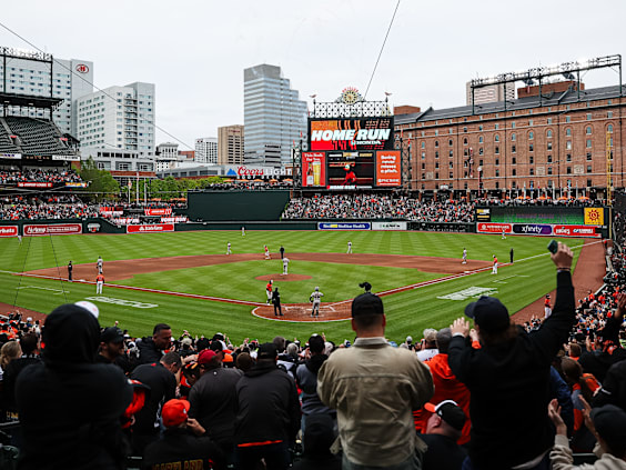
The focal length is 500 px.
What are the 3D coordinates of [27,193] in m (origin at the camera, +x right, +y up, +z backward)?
(-40.67, 5.85, -72.43)

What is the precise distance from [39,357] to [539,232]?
58571 mm

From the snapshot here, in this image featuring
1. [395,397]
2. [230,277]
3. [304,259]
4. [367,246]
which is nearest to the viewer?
[395,397]

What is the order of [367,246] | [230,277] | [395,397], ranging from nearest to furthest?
1. [395,397]
2. [230,277]
3. [367,246]

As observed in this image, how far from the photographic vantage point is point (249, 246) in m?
52.6

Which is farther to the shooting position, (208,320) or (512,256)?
(512,256)

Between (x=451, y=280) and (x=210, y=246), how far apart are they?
95.1 feet

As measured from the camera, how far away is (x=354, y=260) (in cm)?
4118

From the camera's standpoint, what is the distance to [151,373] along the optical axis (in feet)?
17.5

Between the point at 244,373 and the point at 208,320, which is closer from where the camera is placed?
the point at 244,373

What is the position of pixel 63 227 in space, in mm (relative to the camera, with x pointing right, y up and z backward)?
(-30274, 948, -61786)

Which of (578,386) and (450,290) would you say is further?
(450,290)

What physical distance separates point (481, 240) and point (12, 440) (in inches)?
2094

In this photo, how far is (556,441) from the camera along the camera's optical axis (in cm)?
370

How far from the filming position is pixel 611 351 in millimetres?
7554

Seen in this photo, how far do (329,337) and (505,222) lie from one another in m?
47.0

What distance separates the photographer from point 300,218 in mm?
76032

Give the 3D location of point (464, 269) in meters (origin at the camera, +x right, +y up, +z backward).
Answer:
(10.69, -2.42, -35.45)

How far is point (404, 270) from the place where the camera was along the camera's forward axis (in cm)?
3551

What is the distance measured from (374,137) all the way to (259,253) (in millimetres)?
39962

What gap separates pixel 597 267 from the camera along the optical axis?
3536cm

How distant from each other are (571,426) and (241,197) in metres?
74.3

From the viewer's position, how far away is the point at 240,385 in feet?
16.8
